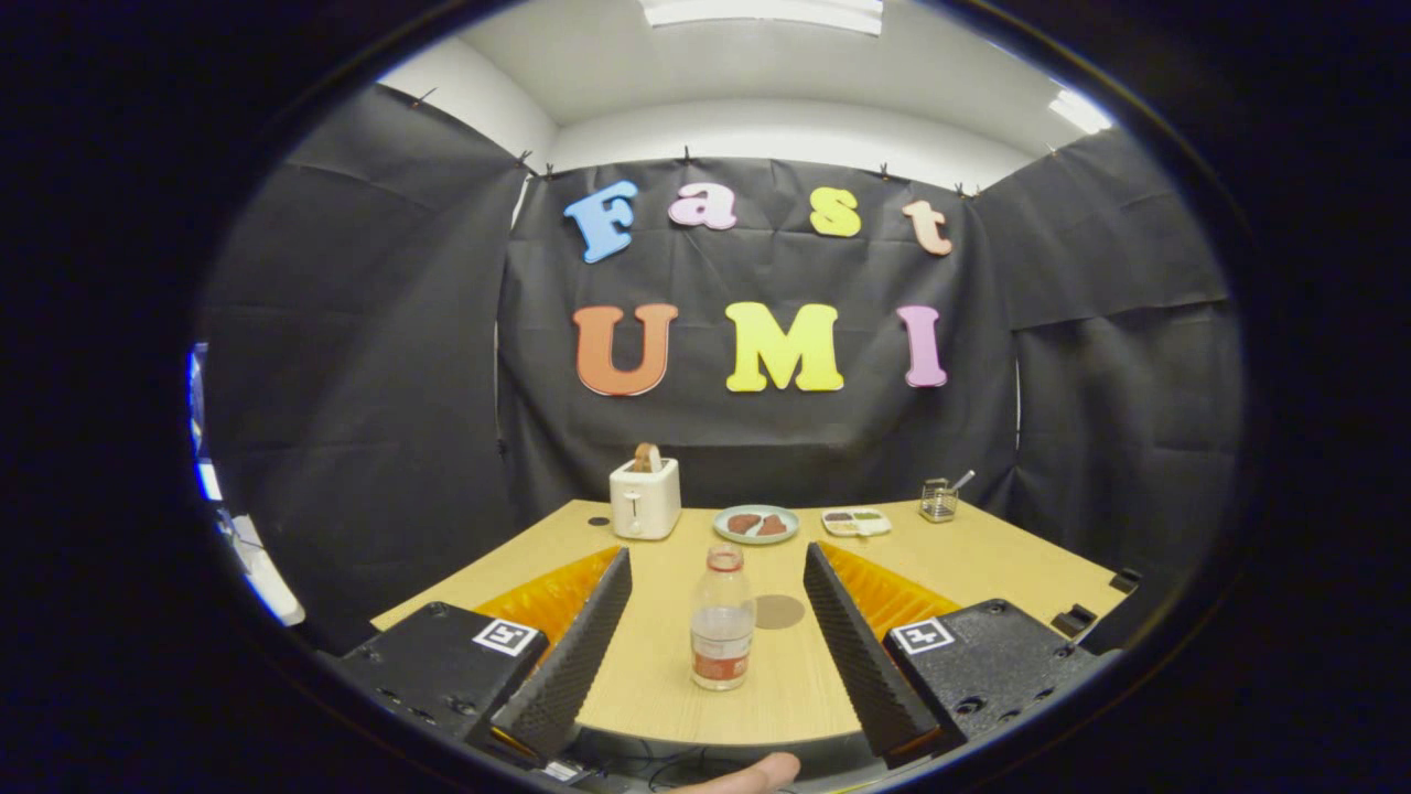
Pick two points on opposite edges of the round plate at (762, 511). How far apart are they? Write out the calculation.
Physical span ≈ 19.6 cm
Edge pixels: (713, 524), (799, 524)
Span in the image = 799 - 713 = 86 px
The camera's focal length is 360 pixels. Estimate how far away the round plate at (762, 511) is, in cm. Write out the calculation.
Distance from the camera = focal length · physical span / span in the image = 360 · 19.6 / 86 = 82.0 cm
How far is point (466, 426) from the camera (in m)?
0.850
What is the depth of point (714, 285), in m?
1.021
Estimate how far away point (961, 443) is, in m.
1.010
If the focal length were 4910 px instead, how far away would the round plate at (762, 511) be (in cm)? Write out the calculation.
Distance from the camera = focal length · physical span / span in the image = 4910 · 19.6 / 86 = 1119.0 cm
